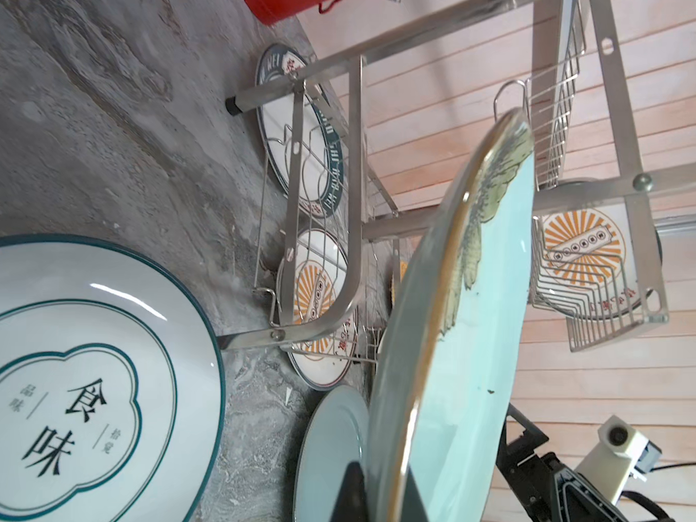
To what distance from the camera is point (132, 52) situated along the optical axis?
285 millimetres

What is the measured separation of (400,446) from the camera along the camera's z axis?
7.0cm

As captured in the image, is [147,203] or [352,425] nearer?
[147,203]

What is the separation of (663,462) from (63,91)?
1.07 m

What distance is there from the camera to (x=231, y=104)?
1.203ft

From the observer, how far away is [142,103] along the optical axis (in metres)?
0.29

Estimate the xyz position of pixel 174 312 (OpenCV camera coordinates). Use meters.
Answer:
(-0.126, 0.036, 0.264)

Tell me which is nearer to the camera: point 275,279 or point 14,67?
point 14,67

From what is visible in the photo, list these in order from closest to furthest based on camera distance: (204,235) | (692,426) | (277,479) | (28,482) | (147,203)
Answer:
(28,482) → (147,203) → (204,235) → (277,479) → (692,426)

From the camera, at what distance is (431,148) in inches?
29.53

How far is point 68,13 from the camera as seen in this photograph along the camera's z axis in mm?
249

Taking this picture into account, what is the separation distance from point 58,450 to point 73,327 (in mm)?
64

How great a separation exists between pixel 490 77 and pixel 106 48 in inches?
22.33

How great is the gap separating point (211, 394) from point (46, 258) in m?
0.14

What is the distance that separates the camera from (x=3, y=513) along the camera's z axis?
0.583ft

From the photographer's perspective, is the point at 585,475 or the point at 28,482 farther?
the point at 585,475

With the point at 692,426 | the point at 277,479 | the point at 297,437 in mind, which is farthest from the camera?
the point at 692,426

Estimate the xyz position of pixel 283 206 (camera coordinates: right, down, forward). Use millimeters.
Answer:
(-77, -60, 436)

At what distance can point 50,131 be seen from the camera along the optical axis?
229 millimetres

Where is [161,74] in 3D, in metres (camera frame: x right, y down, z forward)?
(-0.150, -0.141, 0.306)

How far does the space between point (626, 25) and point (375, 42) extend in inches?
19.24

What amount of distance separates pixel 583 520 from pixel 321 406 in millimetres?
284

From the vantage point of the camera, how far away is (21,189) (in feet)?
0.69
